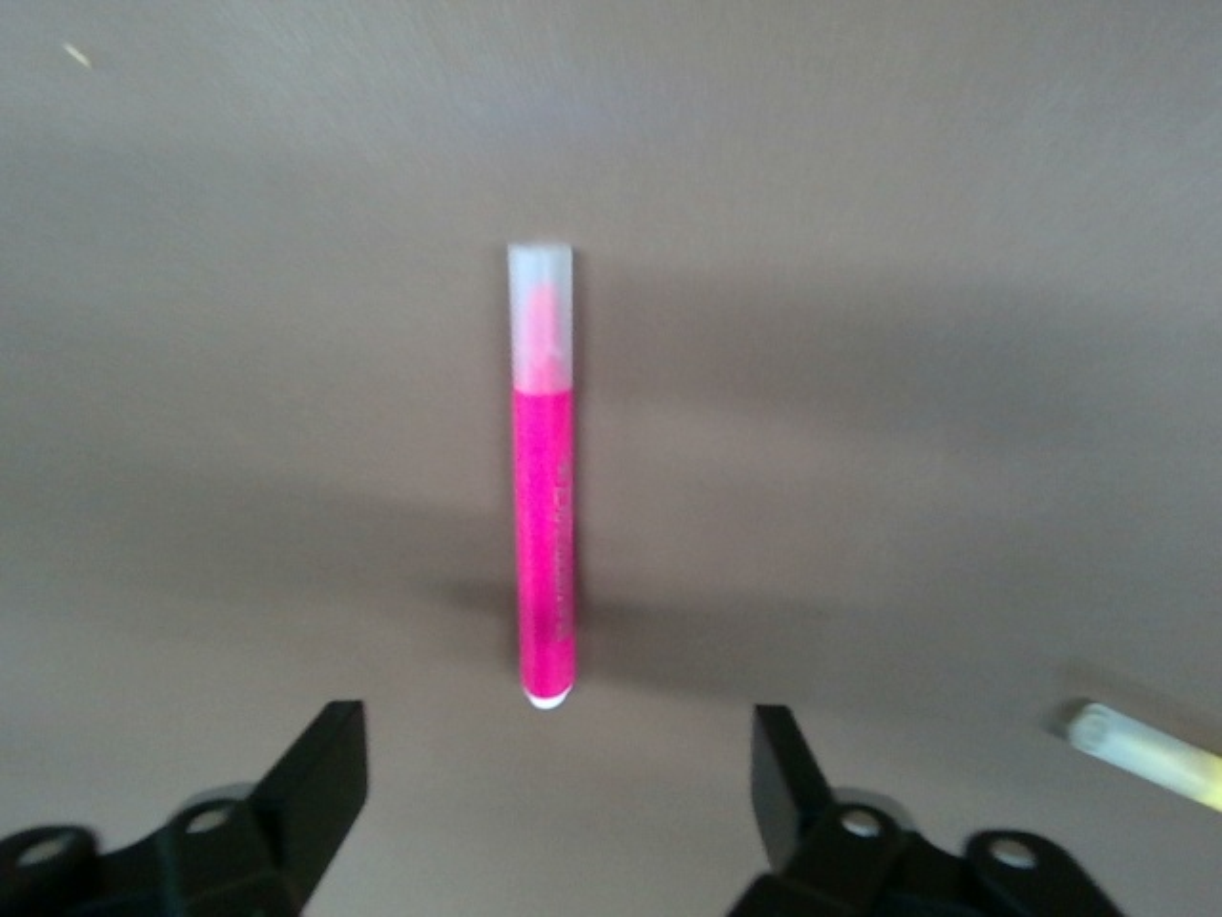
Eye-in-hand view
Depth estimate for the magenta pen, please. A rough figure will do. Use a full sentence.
In camera coordinates, the magenta pen has a depth of 18 cm.
